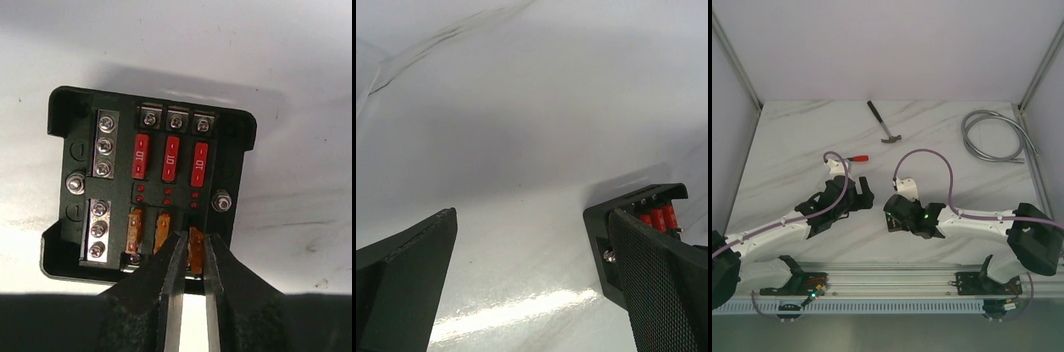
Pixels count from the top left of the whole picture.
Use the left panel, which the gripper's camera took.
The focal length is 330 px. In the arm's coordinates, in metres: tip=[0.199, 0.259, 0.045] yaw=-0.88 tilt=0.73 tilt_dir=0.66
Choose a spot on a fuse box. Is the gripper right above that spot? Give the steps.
Fuse box: at (149, 185)
Going straight down, the gripper lands at: (188, 238)
Offset right in the image ≈ -0.016 m
Offset up in the image ≈ 0.024 m
Image right, in the arm's axes = (cos(yaw), sin(yaw)) = (cos(-0.88), sin(-0.88)) = (0.637, -0.771)
Image up, in the arm's axes = (-sin(yaw), cos(yaw)) = (0.771, 0.637)
Move = offset right × image right + offset up × image up = -0.016 × (0.637, -0.771) + 0.024 × (0.771, 0.637) = (0.008, 0.028) m
Target = tip + move = (0.199, 0.259) + (0.008, 0.028) = (0.207, 0.287) m
Distance to move = √(0.008² + 0.028²) = 0.029 m
Lined up (within 0.02 m)? 0.029 ≥ 0.02, so no
